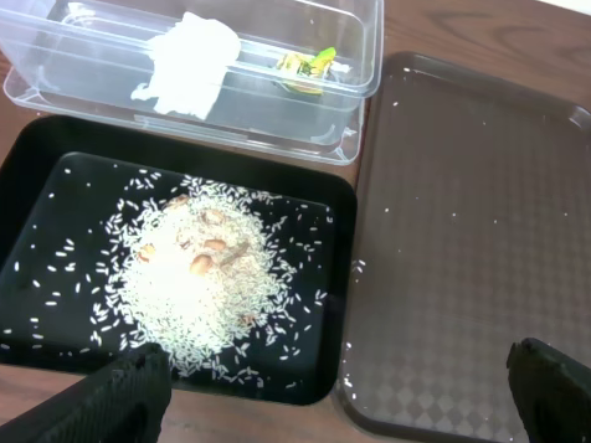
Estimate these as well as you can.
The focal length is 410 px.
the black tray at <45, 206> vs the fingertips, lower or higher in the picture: higher
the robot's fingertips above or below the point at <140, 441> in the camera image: above
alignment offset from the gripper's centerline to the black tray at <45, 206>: left: 237 mm, down: 61 mm
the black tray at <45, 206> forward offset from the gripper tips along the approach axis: 225 mm
